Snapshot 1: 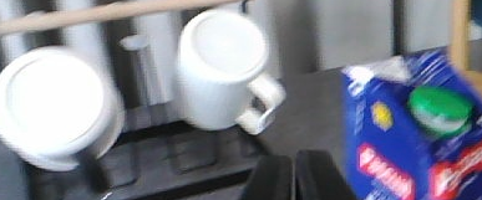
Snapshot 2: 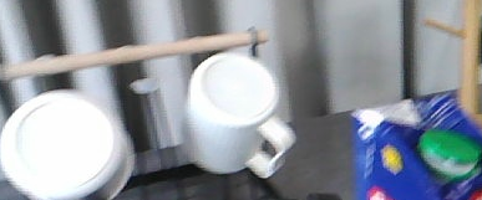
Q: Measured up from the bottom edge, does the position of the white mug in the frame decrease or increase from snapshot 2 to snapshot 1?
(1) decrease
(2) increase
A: (2) increase
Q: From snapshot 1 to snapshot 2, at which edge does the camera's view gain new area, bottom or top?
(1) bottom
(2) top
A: (2) top
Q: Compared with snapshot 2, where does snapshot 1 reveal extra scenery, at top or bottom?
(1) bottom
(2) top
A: (1) bottom
